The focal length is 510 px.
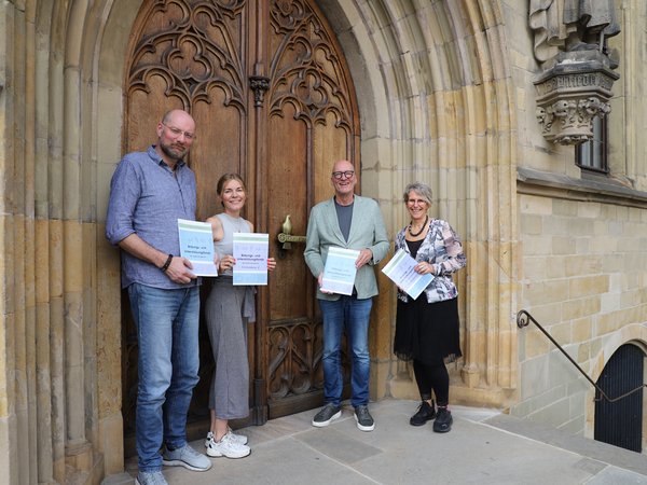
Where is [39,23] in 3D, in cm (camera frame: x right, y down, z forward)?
(-122, -95, 218)

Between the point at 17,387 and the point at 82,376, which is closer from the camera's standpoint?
the point at 17,387

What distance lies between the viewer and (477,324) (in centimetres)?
399

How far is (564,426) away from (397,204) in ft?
8.96

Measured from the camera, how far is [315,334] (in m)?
3.87

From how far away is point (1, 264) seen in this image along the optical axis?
6.36 ft

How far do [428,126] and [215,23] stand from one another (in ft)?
6.03

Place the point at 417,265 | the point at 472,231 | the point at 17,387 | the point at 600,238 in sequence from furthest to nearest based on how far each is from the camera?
the point at 600,238
the point at 472,231
the point at 417,265
the point at 17,387

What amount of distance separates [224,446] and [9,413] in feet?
4.06

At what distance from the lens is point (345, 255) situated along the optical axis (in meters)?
3.19

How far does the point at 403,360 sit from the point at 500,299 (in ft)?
3.01

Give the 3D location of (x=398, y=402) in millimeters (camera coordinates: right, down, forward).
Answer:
(584, 1247, 3947)

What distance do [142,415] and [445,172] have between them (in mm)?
2837

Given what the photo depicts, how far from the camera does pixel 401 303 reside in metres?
3.48

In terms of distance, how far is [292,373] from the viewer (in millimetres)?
3746

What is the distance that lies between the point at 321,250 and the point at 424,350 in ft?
3.07

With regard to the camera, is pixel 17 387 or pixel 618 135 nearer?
pixel 17 387

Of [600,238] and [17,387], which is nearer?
[17,387]

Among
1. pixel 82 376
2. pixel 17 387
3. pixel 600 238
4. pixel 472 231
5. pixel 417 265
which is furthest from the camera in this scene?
pixel 600 238

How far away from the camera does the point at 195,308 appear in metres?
2.70

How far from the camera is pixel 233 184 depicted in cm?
286

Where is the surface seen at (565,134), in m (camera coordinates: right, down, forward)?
(2.06, -0.92, 4.30)

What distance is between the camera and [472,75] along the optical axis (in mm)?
4027
